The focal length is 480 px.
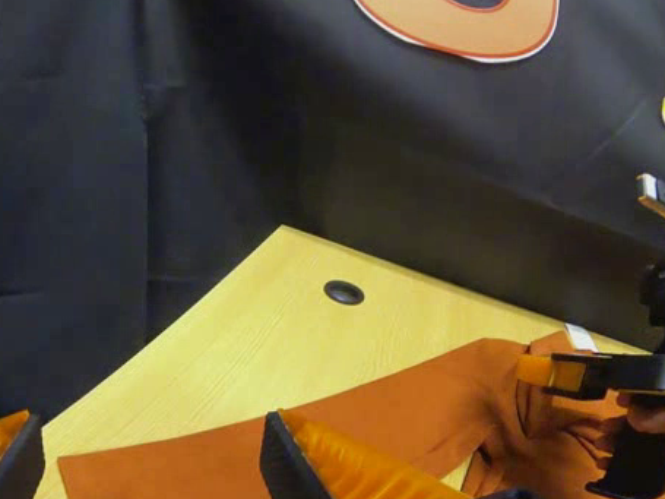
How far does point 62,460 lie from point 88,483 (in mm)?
29

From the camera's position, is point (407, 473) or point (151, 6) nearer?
point (407, 473)

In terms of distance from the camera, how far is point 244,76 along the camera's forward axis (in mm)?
582

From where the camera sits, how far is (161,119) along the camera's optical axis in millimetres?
601

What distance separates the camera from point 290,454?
122 mm

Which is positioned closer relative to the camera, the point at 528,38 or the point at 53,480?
the point at 53,480

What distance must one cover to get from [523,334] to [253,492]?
18.03 inches

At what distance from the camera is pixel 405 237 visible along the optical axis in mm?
662

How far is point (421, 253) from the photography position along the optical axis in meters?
0.670

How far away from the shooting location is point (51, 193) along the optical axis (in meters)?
0.531

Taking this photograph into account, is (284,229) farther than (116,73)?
Yes

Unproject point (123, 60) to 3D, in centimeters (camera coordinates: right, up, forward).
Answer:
(-26.1, 29.0, 53.0)

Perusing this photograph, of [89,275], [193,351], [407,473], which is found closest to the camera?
[407,473]

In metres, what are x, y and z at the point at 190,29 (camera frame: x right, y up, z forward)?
(-0.171, 0.341, 0.553)

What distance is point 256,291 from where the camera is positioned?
0.527 m

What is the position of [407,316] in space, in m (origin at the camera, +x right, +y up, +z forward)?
(0.095, -0.092, 0.571)

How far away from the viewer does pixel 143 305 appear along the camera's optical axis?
0.698m

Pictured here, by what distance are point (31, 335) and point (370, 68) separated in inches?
25.35

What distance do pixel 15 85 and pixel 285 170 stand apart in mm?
388

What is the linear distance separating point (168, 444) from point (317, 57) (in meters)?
0.507

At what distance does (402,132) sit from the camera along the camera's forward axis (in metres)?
0.570

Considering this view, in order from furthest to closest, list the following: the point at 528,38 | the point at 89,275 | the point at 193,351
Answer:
the point at 89,275, the point at 528,38, the point at 193,351

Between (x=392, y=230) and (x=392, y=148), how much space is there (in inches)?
5.32
